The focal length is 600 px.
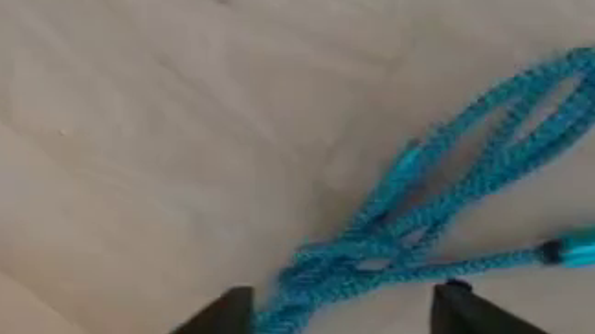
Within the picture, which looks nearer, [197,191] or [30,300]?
[197,191]

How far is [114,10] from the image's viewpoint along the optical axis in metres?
0.157

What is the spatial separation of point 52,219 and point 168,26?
0.073 meters

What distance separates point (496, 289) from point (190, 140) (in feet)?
0.299

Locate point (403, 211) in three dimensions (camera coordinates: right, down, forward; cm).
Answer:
(2.7, 1.2, 15.4)

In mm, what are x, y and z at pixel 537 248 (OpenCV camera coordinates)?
(60, 21, 148)

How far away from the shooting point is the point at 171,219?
17.2 cm

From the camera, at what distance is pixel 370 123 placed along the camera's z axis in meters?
0.150

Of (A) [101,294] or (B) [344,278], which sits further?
(A) [101,294]

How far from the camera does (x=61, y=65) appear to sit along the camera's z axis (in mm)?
165

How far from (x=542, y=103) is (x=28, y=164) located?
144 mm

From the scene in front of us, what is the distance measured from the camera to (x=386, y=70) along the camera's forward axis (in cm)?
14.5

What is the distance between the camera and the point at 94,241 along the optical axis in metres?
0.181

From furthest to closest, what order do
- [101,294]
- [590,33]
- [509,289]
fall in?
1. [101,294]
2. [509,289]
3. [590,33]

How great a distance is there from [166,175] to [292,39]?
0.053 meters

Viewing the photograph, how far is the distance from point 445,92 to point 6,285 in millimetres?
154

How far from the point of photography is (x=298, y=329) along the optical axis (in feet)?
0.563

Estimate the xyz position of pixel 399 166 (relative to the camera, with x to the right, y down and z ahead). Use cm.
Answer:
(2.5, 0.0, 15.0)

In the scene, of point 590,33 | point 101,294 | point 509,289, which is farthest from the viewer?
point 101,294

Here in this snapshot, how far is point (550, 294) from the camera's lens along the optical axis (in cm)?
15.2

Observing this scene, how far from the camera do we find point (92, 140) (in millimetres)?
170
